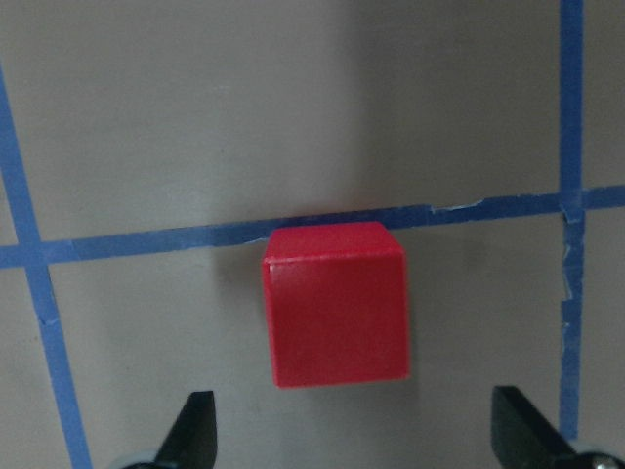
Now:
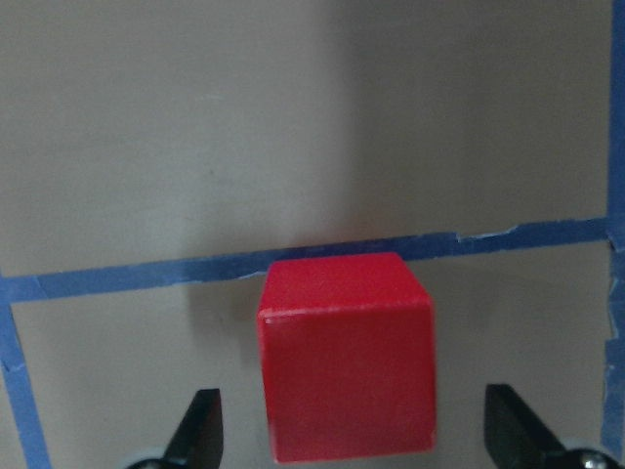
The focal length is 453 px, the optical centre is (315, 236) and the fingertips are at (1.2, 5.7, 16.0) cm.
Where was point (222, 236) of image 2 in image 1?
[231, 207]
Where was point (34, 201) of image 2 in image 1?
[70, 176]
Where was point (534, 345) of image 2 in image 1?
[499, 304]
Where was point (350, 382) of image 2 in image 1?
[337, 317]
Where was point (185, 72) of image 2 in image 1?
[200, 67]
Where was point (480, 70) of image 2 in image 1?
[450, 66]
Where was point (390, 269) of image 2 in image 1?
[372, 231]
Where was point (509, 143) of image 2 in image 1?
[474, 128]
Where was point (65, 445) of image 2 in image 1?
[92, 390]
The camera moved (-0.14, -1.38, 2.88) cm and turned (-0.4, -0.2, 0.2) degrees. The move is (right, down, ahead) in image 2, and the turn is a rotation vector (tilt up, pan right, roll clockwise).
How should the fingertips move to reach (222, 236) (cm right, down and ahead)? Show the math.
Match in image 1: (231, 207)
Lens distortion: small
Corrected for the turn = (231, 207) rotated by (0.4, 0.2, -0.2) degrees = (232, 204)
Parallax in y = 204 - 236 = -32 px
Pixels from centre = 204 - 236 = -32 px
Depth = (focal length * move down - pixels from centre * move ahead) / parallax = (453 * (-1.38) - (-32) * 2.88) / (-32) = (-625.14 - (-92.16)) / (-32) = -532.98 / (-32) = 16.7 cm
Right of the camera = (x - centre x) * depth / focal length = (222 - 315) * 16.7 / 453 = -3.4 cm
Down from the camera = (y - centre y) * depth / focal length = (236 - 236) * 16.7 / 453 = 0.0 cm
Offset = (right, down, depth) - fingertips = (-3.4, 0.0, 16.7) - (1.2, 5.7, 16.0) = (-4.6, -5.7, 0.7) cm
Between the fingers? no
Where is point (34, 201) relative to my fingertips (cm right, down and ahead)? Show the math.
Match in image 1: (70, 176)
Lens distortion: small
Corrected for the turn = (70, 176) rotated by (0.4, 0.2, -0.2) degrees = (72, 174)
Parallax in x = 72 - 34 = 38 px
Pixels from centre = 72 - 315 = -243 px
Depth = (focal length * move right - pixels from centre * move ahead) / parallax = (453 * (-0.14) - (-243) * 2.88) / 38 = (-63.42 - (-699.84)) / 38 = 636.42 / 38 = 16.7 cm
Right of the camera = (x - centre x) * depth / focal length = (34 - 315) * 16.7 / 453 = -10.4 cm
Down from the camera = (y - centre y) * depth / focal length = (201 - 236) * 16.7 / 453 = -1.3 cm
Offset = (right, down, depth) - fingertips = (-10.4, -1.3, 16.7) - (1.2, 5.7, 16.0) = (-11.6, -7.0, 0.7) cm
Between the fingers? no
